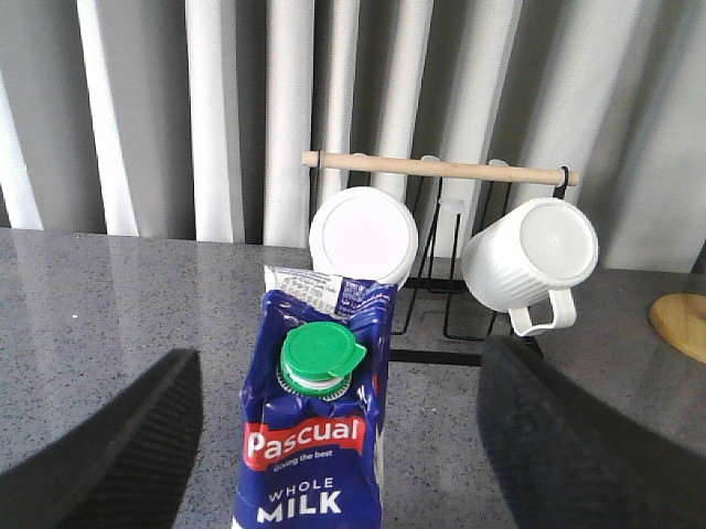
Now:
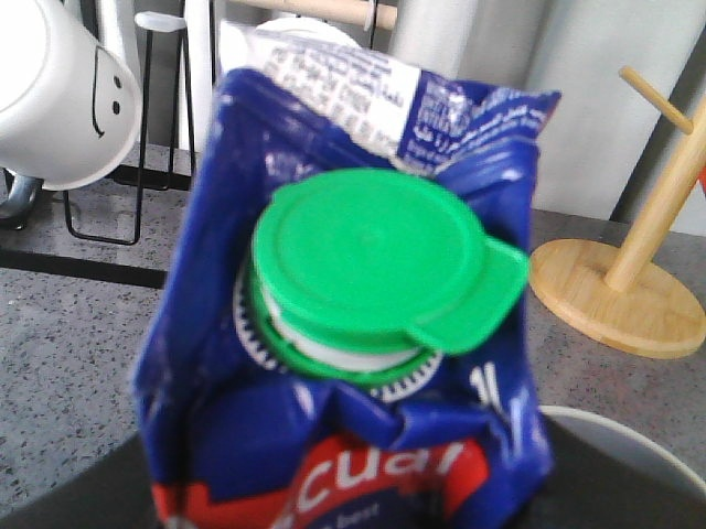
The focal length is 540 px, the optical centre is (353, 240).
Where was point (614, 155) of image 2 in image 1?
[693, 227]
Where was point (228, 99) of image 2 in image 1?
moved
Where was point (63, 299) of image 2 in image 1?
hidden
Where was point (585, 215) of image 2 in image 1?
[673, 271]
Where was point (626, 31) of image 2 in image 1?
[696, 145]
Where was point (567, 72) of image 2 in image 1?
[654, 173]
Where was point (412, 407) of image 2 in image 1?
moved
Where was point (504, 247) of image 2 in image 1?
moved
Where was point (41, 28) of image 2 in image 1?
[397, 222]
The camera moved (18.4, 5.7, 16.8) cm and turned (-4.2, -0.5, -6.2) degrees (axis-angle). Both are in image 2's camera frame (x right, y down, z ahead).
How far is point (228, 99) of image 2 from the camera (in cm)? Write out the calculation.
In image 1: it moved, so can't triangulate
Depth by eye ≈ 7.0 cm
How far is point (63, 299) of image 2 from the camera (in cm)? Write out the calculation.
In image 1: hidden, so can't triangulate
Depth by eye ≈ 32.5 cm
